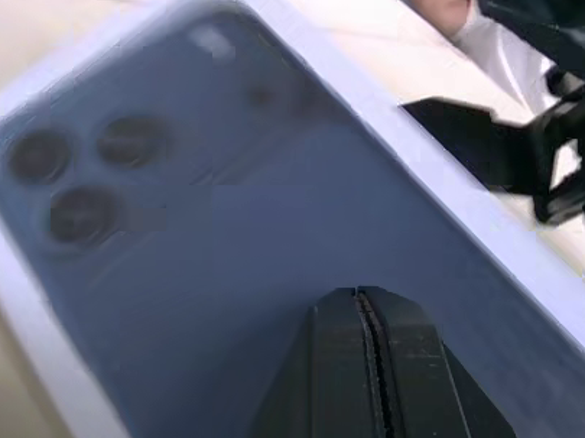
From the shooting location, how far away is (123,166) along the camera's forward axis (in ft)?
0.44

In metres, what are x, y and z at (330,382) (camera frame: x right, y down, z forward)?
(0.005, 0.019, 0.066)

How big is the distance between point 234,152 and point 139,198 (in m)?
0.02

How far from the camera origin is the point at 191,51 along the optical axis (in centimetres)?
14.3

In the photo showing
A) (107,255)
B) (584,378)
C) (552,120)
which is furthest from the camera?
(552,120)

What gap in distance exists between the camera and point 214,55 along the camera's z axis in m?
0.14

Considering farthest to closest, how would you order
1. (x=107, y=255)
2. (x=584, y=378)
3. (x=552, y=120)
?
1. (x=552, y=120)
2. (x=107, y=255)
3. (x=584, y=378)

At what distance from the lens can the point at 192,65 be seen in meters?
0.14

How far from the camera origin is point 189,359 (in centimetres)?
10.5

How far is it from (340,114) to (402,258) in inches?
1.46

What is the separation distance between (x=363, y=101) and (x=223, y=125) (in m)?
0.03

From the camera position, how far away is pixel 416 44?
604mm

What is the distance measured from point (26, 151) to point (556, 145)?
16.2 cm

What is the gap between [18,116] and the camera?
152mm

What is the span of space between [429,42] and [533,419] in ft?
2.02

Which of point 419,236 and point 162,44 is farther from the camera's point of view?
point 162,44

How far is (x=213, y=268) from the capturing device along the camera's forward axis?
113 mm

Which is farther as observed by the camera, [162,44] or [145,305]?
[162,44]

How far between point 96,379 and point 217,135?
5.9cm

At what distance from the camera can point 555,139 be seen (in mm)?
191

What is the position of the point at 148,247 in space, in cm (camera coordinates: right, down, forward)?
(-3.0, 0.6, 12.0)

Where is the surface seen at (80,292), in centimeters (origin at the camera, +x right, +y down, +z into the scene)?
(-4.5, 1.6, 12.2)

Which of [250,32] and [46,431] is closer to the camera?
[46,431]
